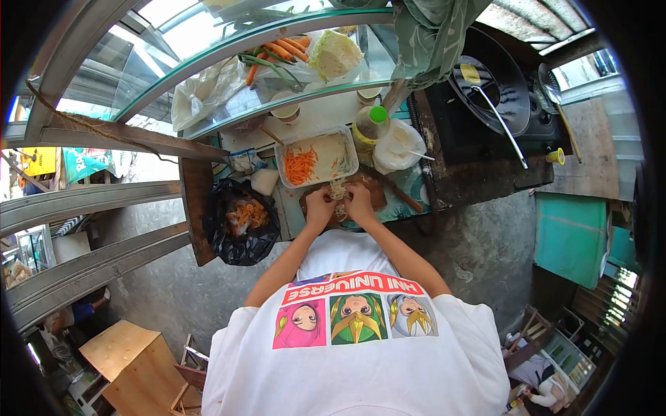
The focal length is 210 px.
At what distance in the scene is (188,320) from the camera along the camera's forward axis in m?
1.556

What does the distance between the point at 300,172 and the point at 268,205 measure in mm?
129

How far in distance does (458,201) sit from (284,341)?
2.028 ft

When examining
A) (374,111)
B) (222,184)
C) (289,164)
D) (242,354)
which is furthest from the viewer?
(289,164)

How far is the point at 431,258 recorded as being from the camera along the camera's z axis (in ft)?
4.612

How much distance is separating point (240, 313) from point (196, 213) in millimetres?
322

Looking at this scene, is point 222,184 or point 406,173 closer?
point 222,184

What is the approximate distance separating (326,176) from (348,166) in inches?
2.70

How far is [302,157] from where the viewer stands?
1.865 ft

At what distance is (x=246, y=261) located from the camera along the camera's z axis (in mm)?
520

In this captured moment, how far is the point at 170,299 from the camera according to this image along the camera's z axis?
1.535 metres

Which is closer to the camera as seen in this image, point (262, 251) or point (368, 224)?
point (368, 224)

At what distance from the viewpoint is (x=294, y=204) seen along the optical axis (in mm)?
612

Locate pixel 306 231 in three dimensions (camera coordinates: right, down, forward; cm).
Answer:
(-3.9, 3.8, 47.0)

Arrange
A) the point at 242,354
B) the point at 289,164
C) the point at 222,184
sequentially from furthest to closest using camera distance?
the point at 289,164 → the point at 222,184 → the point at 242,354

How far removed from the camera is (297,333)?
0.221 meters

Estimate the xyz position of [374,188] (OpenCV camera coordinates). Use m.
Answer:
(0.139, -0.072, 0.583)

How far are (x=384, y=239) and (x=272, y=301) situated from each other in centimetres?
26.0

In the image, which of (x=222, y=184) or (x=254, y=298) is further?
(x=222, y=184)

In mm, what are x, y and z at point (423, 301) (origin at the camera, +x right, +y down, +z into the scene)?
(133, 117, 248)

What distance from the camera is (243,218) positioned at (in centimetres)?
58.0

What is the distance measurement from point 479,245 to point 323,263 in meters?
1.481

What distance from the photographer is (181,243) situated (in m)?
0.439
